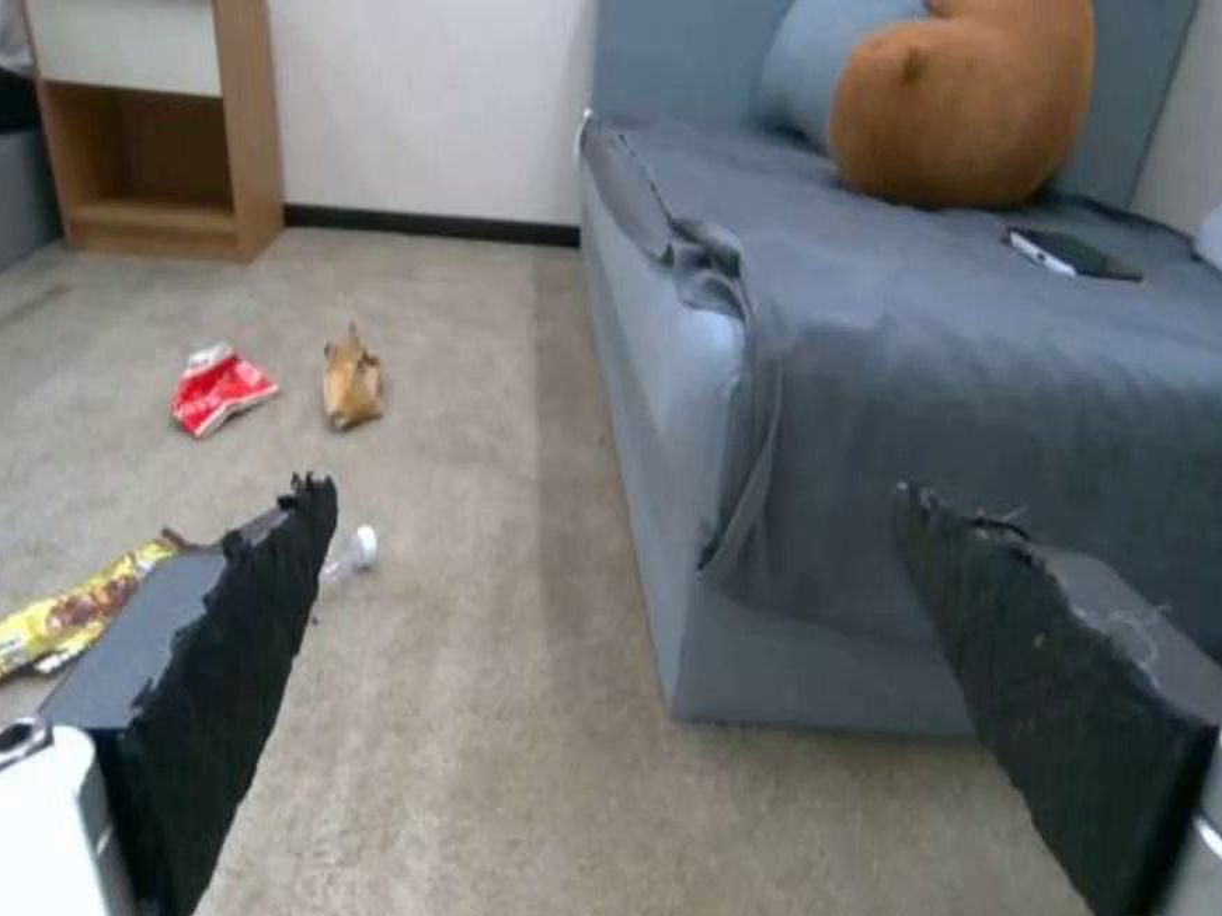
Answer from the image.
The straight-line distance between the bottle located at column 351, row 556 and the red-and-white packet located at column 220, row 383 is 18 inches.
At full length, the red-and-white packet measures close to 5 inches.
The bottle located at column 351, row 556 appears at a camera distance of 30 inches.
